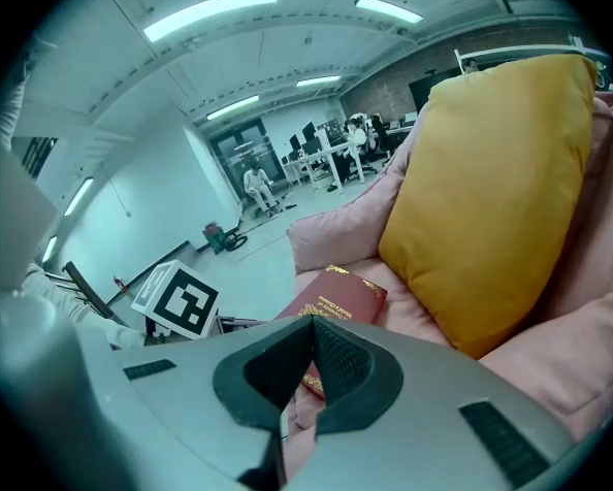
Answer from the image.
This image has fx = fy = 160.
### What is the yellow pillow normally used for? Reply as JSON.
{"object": "yellow pillow", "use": "supporting or cushioning the body when sitting or resting"}

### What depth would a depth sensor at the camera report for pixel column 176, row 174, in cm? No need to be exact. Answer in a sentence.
Pixel column 176, row 174 sits 218 centimetres from the camera.

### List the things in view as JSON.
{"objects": ["yellow pillow", "pink sofa", "dark red book", "gripper", "black and white marker", "desks", "monitors", "people", "ceiling lights"]}

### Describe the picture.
A gripper's fisheye view shows a dark red book and a yellow pillow on a pink sofa, with people and desks in an office behind.

